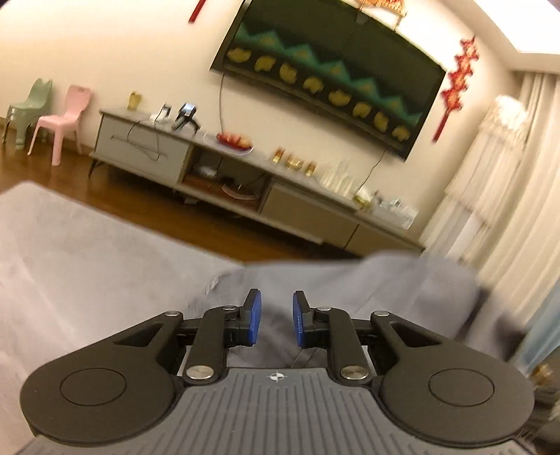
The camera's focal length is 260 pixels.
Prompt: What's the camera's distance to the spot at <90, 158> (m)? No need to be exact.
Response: Around 1.6 meters.

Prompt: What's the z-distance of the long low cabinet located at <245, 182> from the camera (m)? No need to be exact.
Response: Around 1.7 meters.

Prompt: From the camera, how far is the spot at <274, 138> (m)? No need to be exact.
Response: Around 1.8 meters.

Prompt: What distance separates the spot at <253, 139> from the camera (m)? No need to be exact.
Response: Around 1.7 meters.

